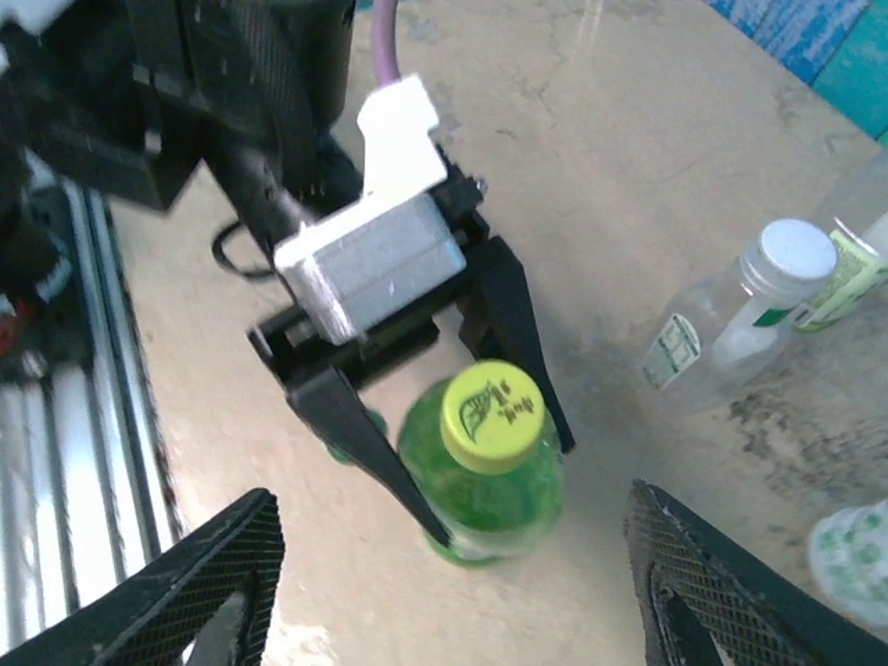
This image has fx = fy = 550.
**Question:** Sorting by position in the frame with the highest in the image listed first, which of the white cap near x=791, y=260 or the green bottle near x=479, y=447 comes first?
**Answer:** The white cap

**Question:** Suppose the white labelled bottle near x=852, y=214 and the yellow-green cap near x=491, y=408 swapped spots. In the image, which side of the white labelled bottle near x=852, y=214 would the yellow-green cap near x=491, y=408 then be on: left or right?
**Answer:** Right

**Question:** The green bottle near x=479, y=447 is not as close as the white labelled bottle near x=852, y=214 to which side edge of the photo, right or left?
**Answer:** Right

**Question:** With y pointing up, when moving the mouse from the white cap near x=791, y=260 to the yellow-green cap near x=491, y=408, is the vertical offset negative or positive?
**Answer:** Negative

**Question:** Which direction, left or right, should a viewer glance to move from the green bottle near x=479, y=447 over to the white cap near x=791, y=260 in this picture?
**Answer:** Right

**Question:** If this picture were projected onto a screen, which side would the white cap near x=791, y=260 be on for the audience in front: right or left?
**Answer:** Right

